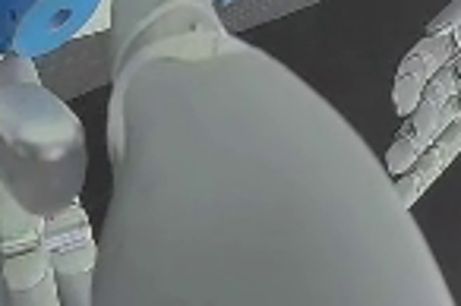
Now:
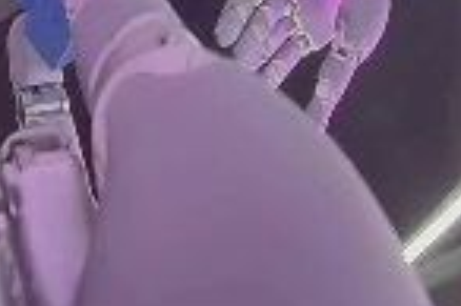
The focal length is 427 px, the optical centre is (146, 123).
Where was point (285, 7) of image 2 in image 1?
[454, 85]
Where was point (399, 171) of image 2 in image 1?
out of view
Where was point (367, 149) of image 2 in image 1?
out of view
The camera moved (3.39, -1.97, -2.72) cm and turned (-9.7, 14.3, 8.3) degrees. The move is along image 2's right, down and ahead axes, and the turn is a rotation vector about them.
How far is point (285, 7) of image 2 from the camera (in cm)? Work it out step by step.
In image 1: (454, 85)
Lens distortion: too large to triangulate
Estimated depth ≈ 31.5 cm
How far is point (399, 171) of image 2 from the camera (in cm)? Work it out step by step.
In image 1: out of view, so can't triangulate
Estimated depth ≈ 118.5 cm
